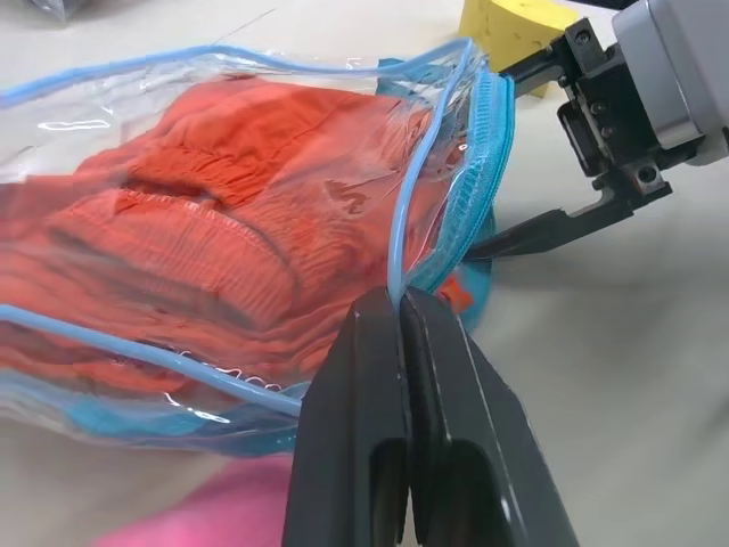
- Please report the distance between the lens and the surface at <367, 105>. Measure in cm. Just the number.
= 17.9
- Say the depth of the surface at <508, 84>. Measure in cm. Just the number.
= 14.0
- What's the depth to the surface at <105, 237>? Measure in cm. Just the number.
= 14.2
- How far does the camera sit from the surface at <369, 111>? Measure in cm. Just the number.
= 17.7
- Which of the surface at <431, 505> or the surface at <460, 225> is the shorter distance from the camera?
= surface at <431, 505>
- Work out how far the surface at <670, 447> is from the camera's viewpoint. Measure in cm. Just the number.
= 17.3
